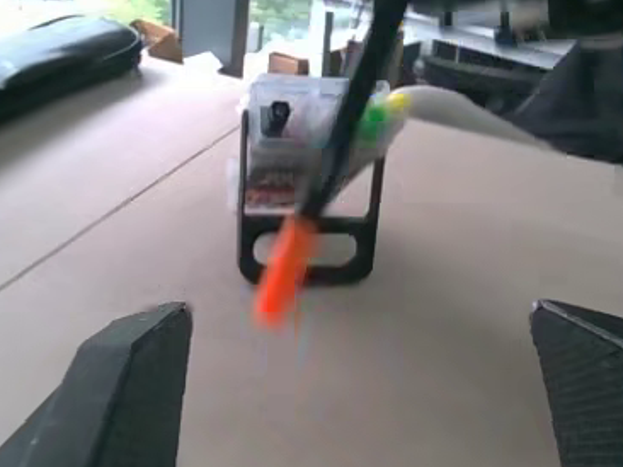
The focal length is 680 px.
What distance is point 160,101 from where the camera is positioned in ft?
1.897

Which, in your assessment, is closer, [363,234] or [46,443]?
[46,443]

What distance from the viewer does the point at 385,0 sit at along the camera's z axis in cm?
22.1

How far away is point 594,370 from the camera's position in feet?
0.270

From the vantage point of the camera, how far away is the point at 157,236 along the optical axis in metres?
0.384

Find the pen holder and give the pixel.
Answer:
[312, 183]

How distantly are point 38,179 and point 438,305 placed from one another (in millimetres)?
259

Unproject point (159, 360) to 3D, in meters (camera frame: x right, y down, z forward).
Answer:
(-0.019, 0.016, 0.082)

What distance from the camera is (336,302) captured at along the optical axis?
1.143ft

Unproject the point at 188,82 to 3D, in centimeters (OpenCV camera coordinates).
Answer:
(-11.4, -13.9, 63.1)

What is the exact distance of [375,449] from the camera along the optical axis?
0.261 meters

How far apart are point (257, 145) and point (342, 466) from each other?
0.489ft

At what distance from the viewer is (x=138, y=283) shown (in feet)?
1.116

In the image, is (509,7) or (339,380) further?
(339,380)

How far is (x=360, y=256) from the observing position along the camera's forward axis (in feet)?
1.180

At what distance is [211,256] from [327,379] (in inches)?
4.44

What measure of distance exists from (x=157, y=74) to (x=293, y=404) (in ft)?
1.460

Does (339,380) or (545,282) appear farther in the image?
(545,282)
